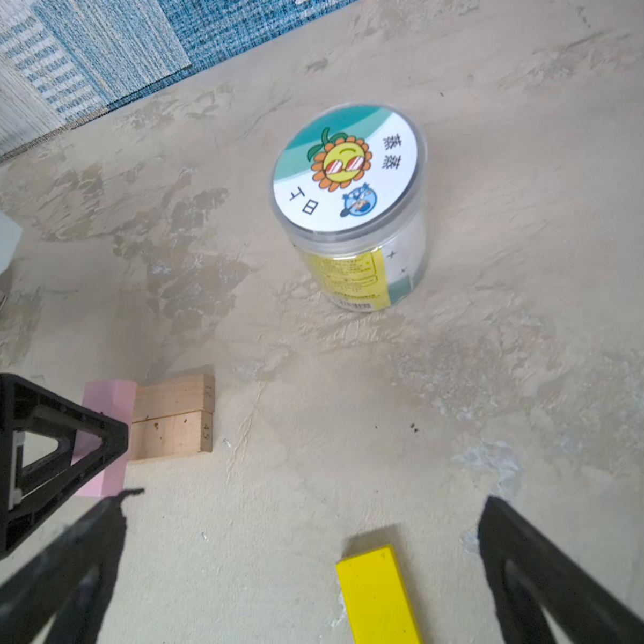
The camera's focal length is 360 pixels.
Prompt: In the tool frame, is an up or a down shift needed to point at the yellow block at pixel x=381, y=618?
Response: down

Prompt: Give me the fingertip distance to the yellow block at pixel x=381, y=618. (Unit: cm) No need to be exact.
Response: 12 centimeters

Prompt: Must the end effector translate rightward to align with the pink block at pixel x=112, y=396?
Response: no

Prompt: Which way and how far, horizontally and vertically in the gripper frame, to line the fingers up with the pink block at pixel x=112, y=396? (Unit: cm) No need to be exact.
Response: 11 centimeters to the left, 5 centimeters down

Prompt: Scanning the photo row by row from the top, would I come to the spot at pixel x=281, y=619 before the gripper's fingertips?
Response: no

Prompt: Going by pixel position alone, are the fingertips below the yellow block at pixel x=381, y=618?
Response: no

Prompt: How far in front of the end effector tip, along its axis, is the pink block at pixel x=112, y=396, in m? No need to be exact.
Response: 0.11 meters

